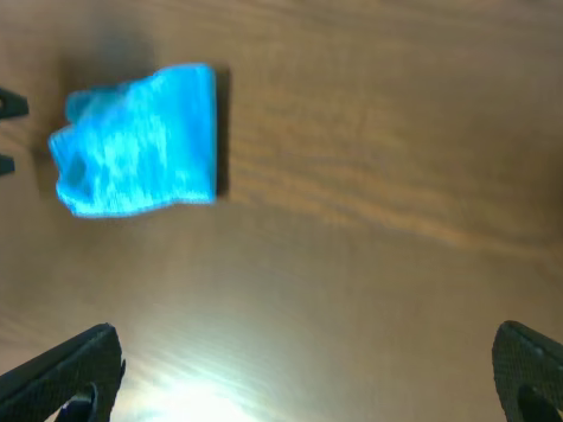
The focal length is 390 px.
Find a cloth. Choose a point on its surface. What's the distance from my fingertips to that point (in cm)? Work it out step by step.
Where the fingertips would meet: pixel (300, 353), depth: about 9.5 cm
Cloth: pixel (134, 149), depth: about 35.1 cm
Ahead = object depth - fingertip depth = 35.1 - 9.5 = 25.6 cm
Right of the fingertips: about -15.2 cm
Down from the fingertips: about -9.1 cm
Straight-line distance = sqrt(ahead^2 + right^2 + down^2) = sqrt(25.6^2 + (-15.2)^2 + (-9.1)^2) = 31.1 cm
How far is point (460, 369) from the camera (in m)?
0.29
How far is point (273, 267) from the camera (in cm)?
33.9
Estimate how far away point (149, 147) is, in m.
0.35
